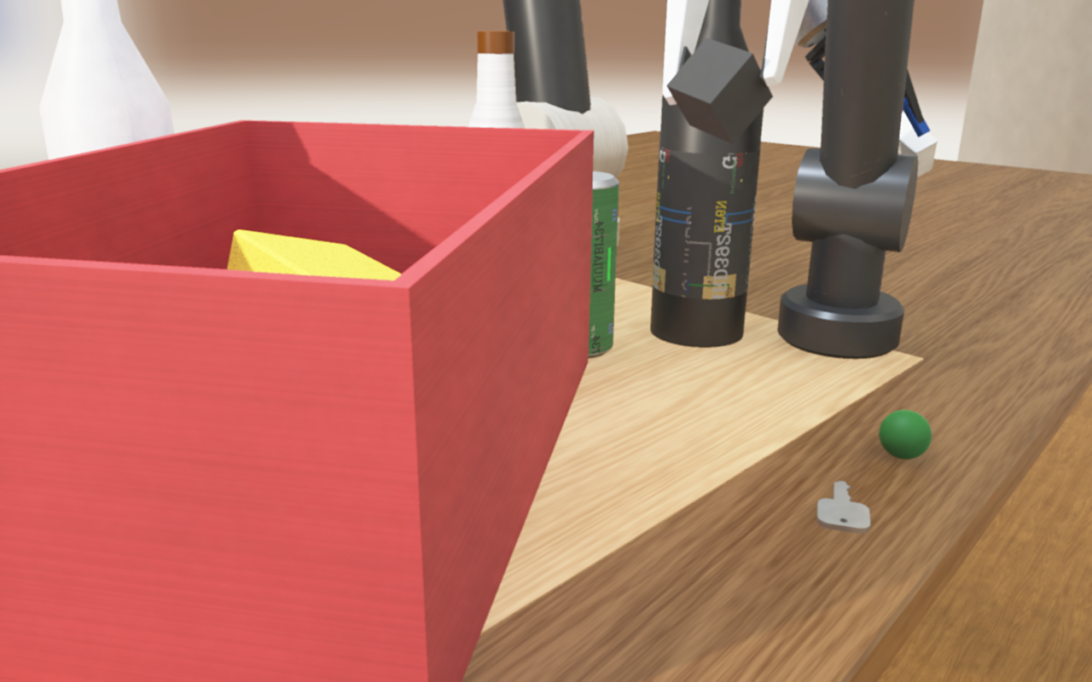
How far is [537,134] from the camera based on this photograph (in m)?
0.597

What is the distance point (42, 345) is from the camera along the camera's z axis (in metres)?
0.275

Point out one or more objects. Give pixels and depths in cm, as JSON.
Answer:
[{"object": "key", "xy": [843, 511], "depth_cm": 45.4}, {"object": "ball", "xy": [905, 434], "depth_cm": 50.0}]

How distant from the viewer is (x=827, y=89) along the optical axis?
610 mm

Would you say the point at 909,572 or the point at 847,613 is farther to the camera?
the point at 909,572

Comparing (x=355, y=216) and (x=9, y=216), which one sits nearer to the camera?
(x=9, y=216)

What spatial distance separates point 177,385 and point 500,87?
0.492 metres

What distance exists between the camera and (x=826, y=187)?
641mm

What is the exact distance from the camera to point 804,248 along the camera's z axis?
39.02 inches

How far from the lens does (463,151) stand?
0.610m

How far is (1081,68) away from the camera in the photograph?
3869 millimetres

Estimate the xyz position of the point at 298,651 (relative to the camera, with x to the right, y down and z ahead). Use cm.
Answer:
(-8.4, 10.6, 29.8)

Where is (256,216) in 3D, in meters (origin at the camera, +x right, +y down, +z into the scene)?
(-0.217, -0.094, 0.657)

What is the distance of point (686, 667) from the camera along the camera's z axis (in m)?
0.348

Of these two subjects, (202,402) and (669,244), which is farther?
(669,244)

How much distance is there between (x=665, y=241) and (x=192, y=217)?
0.339 m

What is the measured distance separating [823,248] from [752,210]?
0.061 meters

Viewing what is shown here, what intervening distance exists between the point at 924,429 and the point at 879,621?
0.161 meters
